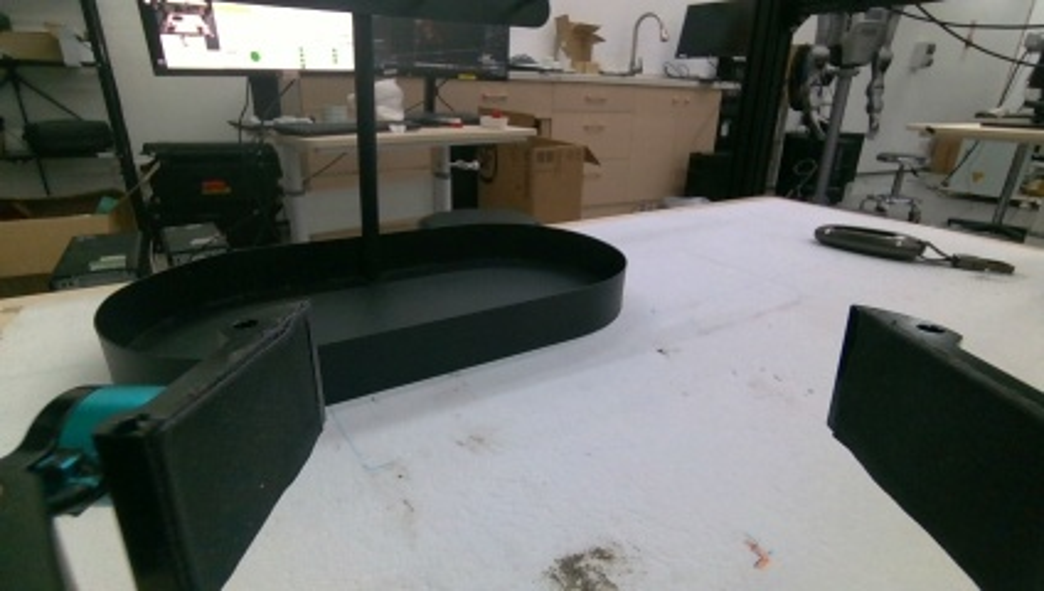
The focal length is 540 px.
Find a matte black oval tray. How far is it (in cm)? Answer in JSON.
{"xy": [476, 294], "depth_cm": 37.0}
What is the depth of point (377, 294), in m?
0.363
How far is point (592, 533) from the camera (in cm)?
17.3
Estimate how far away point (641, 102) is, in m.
3.107
